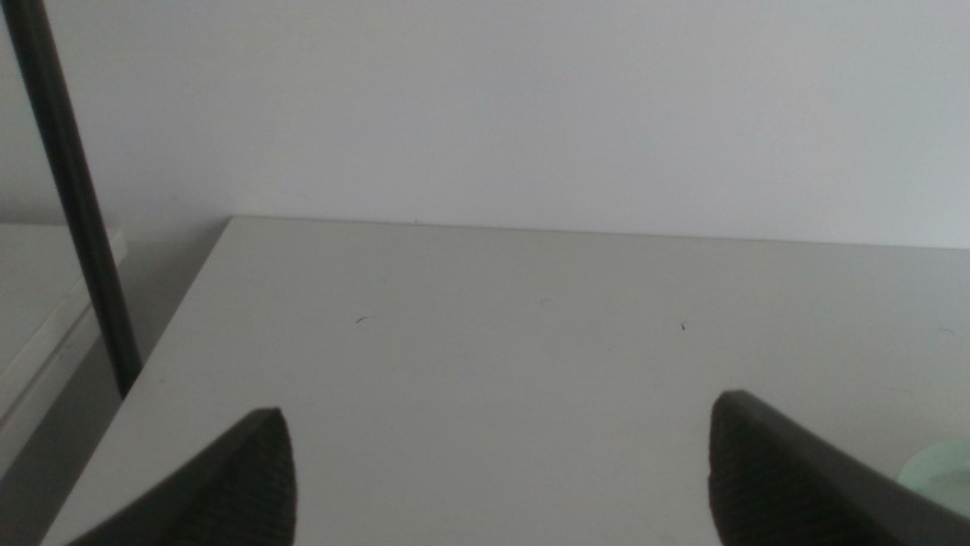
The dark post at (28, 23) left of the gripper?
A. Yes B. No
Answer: A
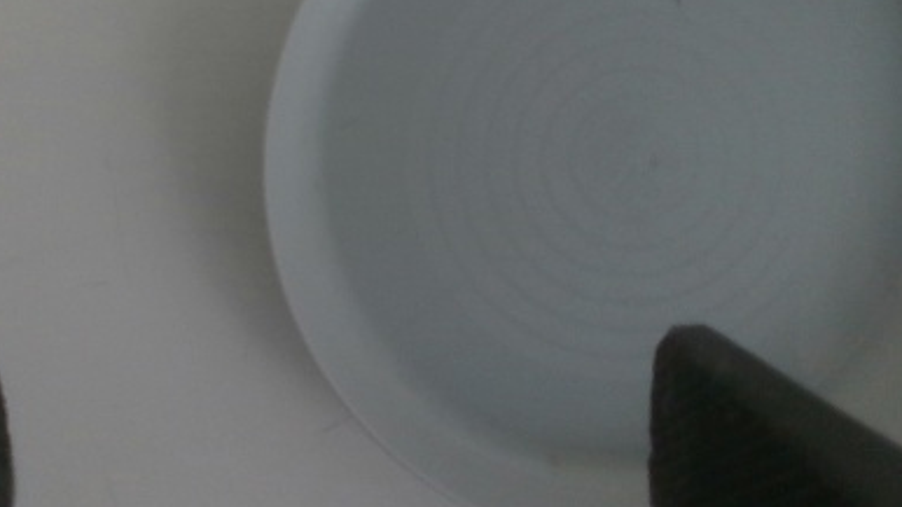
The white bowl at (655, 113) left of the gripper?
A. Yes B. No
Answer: B
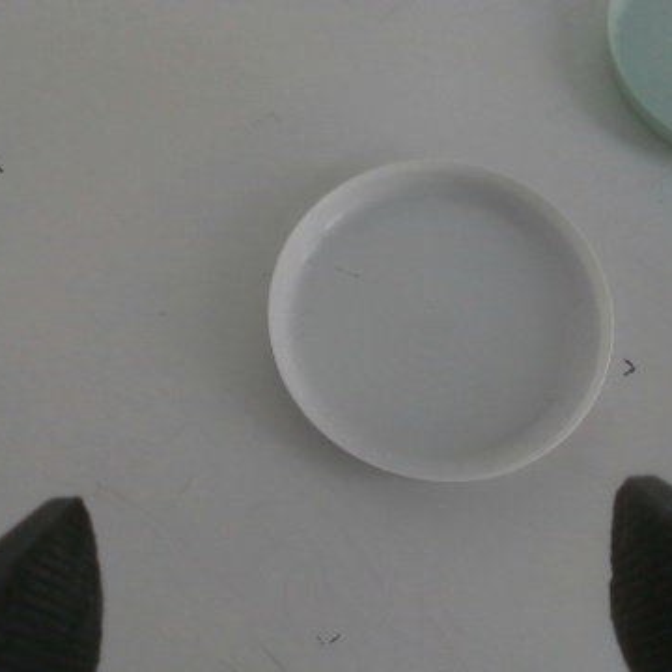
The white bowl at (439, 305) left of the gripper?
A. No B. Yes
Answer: A
